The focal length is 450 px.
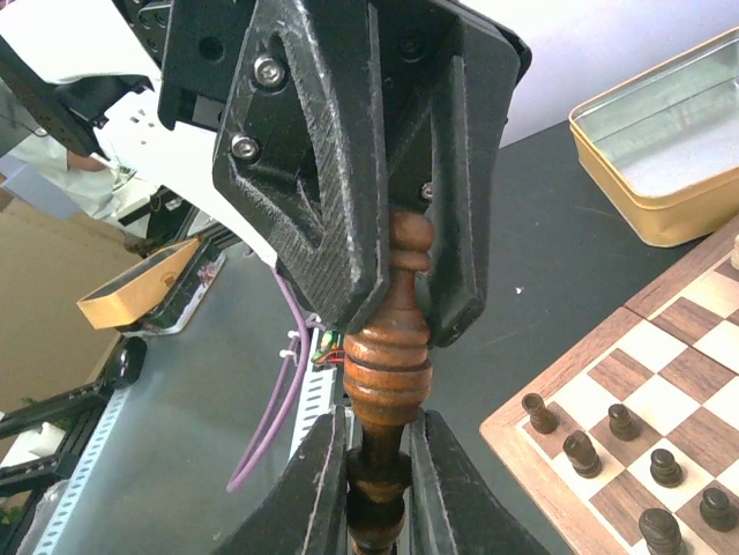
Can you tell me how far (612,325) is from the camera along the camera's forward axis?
0.33 meters

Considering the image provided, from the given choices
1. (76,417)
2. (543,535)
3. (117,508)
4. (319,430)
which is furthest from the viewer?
(76,417)

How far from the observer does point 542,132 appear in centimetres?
57.8

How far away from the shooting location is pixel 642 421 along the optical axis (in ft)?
0.92

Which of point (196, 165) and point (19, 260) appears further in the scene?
point (19, 260)

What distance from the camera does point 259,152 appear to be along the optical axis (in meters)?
0.12

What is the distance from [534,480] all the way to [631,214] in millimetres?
249

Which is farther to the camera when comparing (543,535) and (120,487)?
(120,487)

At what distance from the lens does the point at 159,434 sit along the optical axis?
0.57 m

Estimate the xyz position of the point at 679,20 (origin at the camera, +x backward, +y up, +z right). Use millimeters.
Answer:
(-541, 312, 381)

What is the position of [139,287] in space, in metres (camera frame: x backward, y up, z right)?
(-0.687, -0.013, -0.345)

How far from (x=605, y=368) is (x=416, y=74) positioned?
27.4 cm

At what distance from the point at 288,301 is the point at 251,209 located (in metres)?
0.50

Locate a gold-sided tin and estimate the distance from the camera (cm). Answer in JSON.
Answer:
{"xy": [663, 156], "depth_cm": 45.6}

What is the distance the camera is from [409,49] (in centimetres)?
11.5

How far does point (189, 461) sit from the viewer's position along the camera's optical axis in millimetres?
504

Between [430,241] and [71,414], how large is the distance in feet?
2.63

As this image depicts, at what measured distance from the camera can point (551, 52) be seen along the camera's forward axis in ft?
1.89
